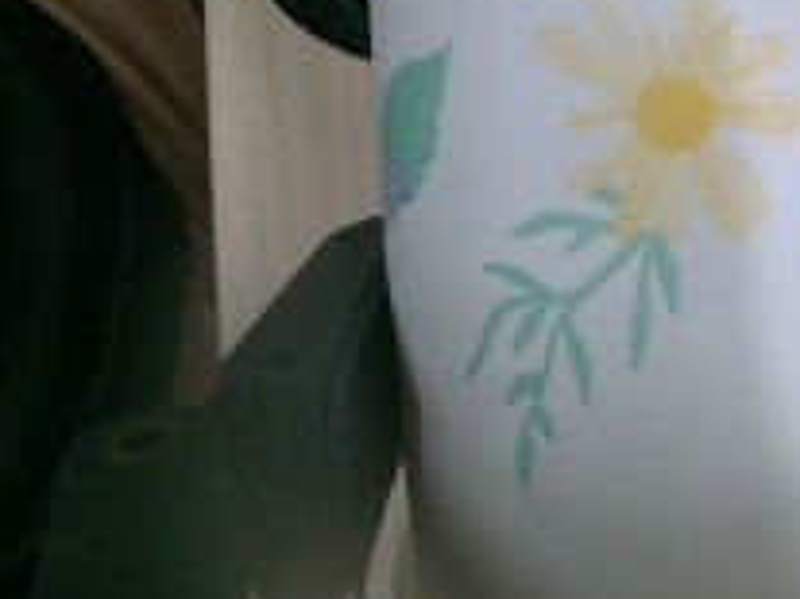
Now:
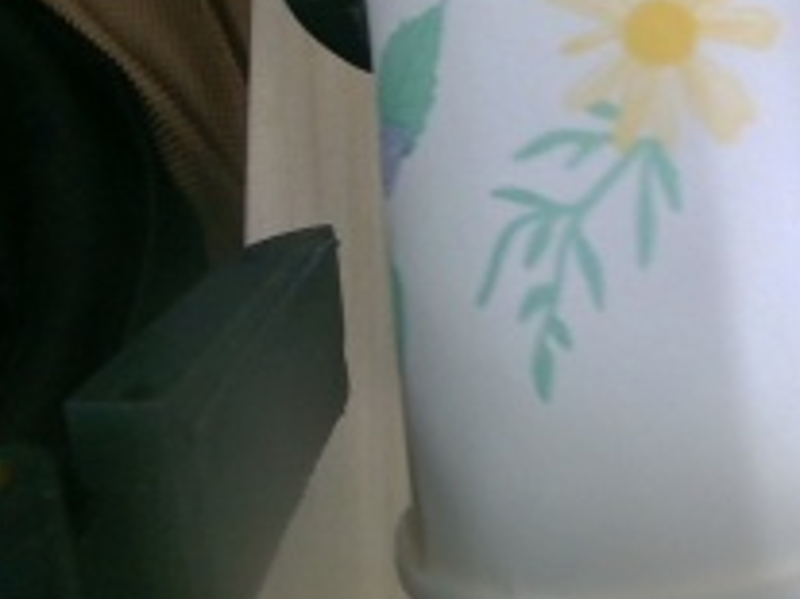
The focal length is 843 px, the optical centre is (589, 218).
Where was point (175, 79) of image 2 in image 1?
[143, 51]
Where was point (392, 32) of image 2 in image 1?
moved
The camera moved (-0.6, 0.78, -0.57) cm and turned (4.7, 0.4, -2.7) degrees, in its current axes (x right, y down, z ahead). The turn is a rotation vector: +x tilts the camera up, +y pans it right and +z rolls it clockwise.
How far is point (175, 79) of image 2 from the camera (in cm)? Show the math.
Match in image 1: (143, 51)
Lens distortion: small
Without the rotation = (143, 51) rotated by (-4.7, -0.4, 2.7) degrees = (148, 101)
Shift in x = 148 - 175 = -27 px
Pixels from centre = 148 - 589 = -441 px
Depth = (focal length * move right - pixels from centre * move ahead) / shift = (843 * (-0.6) - (-441) * (-0.57)) / (-27) = (-505.8 - 251.37) / (-27) = -757.17 / (-27) = 28.0 cm
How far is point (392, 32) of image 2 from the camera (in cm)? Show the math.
Match in image 1: it moved, so can't triangulate
Depth by eye: about 7.8 cm
